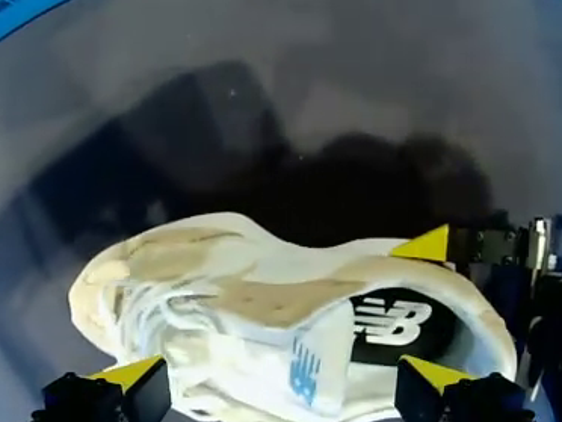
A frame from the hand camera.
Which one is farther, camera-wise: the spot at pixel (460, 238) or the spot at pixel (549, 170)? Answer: The spot at pixel (549, 170), by depth.
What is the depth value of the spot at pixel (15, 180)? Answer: It's 25.3cm away.
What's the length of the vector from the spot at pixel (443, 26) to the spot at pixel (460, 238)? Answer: Around 17.0cm, point to point.
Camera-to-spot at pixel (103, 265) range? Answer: Estimated at 18.6cm.
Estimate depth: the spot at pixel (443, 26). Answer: 19.9cm or so.
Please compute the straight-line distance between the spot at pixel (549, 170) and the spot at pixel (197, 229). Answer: I get 28.2cm.
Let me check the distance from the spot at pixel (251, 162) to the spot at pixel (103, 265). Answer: Just about 12.4cm.
